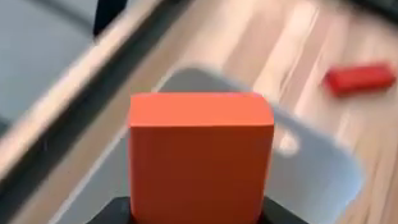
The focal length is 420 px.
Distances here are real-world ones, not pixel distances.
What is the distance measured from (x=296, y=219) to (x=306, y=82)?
351 mm

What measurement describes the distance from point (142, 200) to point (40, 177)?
216 millimetres

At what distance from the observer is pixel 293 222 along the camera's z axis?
9.1 centimetres

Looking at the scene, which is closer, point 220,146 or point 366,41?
point 220,146

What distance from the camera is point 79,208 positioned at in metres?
0.216

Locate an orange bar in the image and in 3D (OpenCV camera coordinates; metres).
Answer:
(199, 200), at (0.000, 0.019, 0.089)

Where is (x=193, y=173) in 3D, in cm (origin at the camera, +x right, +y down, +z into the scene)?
(-0.1, 1.3, 8.6)

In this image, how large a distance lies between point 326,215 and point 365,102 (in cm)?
19.8

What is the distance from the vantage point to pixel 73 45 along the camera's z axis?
1488mm

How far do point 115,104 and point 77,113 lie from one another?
0.035 metres

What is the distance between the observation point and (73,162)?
0.297 m

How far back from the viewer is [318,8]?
510mm

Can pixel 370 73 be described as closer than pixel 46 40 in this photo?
Yes

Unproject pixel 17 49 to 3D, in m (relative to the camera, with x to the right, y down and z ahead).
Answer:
(-0.635, -0.219, 1.403)

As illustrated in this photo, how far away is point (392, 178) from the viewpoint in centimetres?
38.9

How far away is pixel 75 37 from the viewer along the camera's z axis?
1511 mm

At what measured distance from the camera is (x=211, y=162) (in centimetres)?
8.6

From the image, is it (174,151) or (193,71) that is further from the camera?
(193,71)
